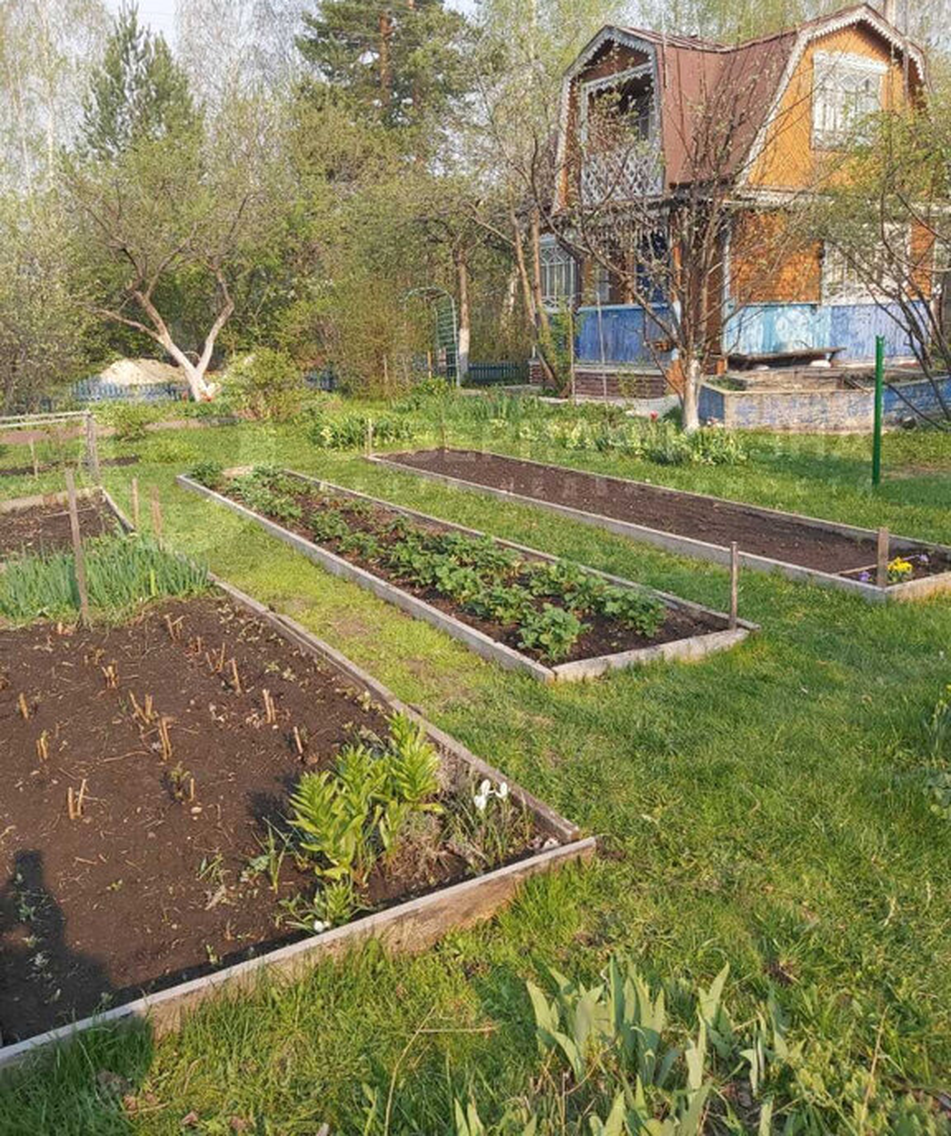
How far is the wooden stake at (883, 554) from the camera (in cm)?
591.0
